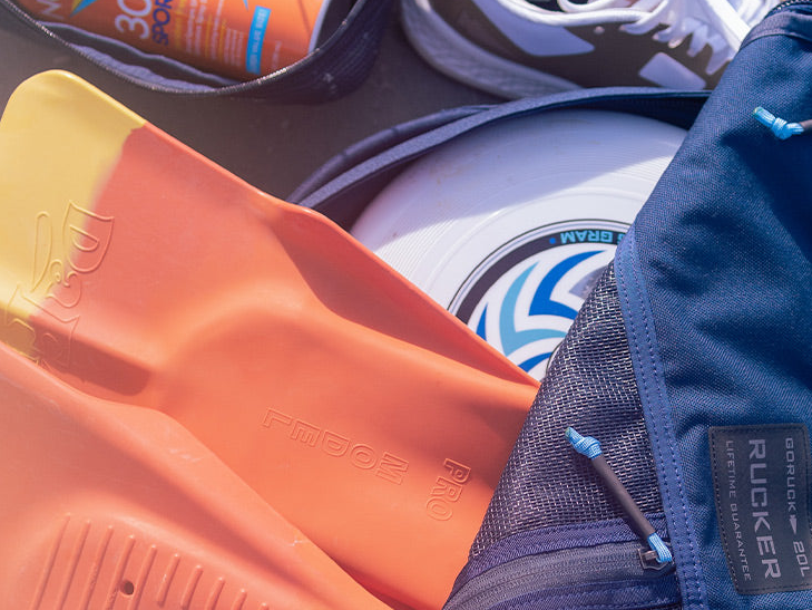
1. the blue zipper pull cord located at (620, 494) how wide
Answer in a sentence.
The span of the blue zipper pull cord located at (620, 494) from edge to edge is 0.6 centimetres.
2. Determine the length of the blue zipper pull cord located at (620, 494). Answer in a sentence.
The estimated length of the blue zipper pull cord located at (620, 494) is 6.4 centimetres.
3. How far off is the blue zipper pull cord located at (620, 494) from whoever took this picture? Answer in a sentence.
From where the picture was taken, the blue zipper pull cord located at (620, 494) is about 48.5 centimetres away.
